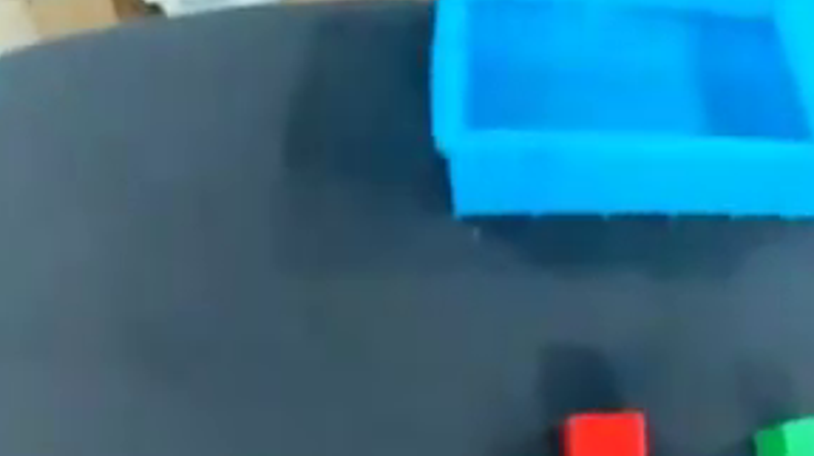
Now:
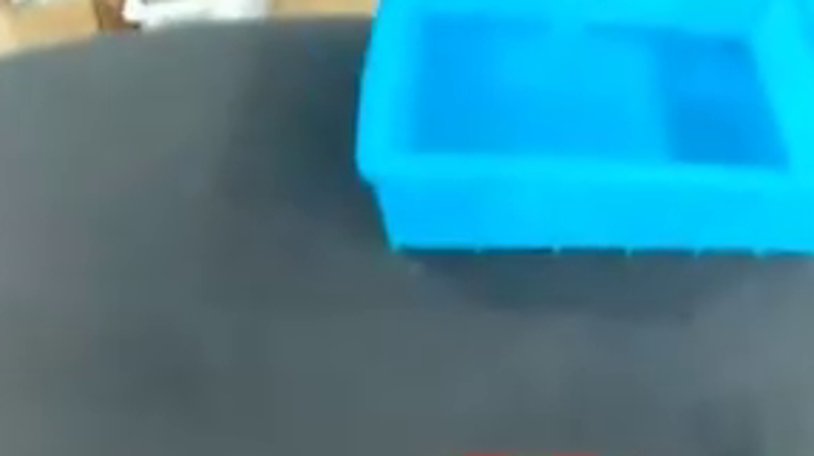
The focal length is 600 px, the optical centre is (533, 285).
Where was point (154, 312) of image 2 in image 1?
[221, 286]
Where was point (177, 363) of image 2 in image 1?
[247, 334]
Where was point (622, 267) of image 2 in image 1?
[667, 233]
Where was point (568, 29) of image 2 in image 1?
[606, 9]
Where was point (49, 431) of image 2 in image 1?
[117, 407]
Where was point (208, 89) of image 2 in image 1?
[259, 70]
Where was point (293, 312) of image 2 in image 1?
[361, 281]
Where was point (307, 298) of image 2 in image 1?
[374, 267]
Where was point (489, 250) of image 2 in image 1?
[544, 219]
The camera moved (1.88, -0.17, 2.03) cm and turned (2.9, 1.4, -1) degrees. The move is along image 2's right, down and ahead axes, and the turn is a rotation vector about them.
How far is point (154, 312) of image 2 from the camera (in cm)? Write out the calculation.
Match in image 1: (221, 286)
Lens distortion: too large to triangulate
Depth ~ 24.0 cm
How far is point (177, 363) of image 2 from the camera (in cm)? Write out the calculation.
Match in image 1: (247, 334)
Lens distortion: too large to triangulate
Depth ~ 23.3 cm
